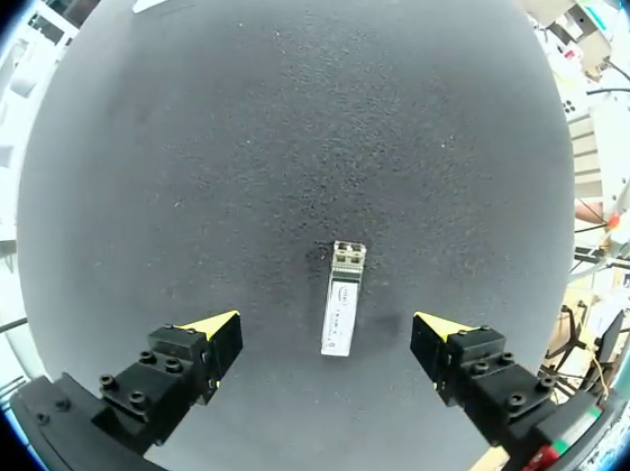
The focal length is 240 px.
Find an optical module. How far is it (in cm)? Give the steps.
Location: (339, 312)
Edge pixels: (327, 297), (357, 301)
Size in pixels = sqrt((357 - 327)^2 + (301 - 297)^2) = 30 px
Real size ≈ 1.3 cm
Depth = focal length * real size / size in pixels = 240 * 1.3 / 30 = 10.4 cm
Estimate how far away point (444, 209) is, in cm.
10.5
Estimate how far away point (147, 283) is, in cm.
10.2
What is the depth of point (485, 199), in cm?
10.5
